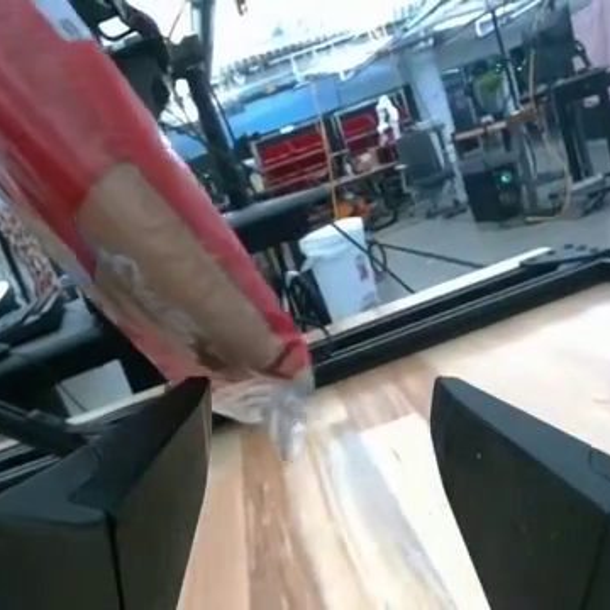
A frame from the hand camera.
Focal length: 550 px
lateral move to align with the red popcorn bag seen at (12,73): left: 53 mm
